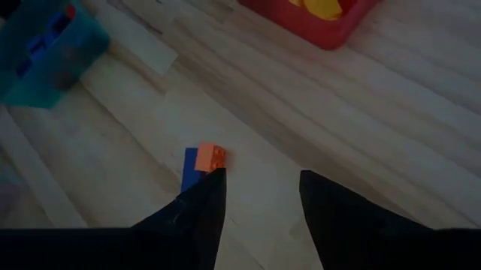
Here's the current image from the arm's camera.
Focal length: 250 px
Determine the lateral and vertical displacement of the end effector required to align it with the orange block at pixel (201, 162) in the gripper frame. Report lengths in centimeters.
left: 5.7, then down: 6.8
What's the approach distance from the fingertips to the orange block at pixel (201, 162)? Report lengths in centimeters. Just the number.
15.1
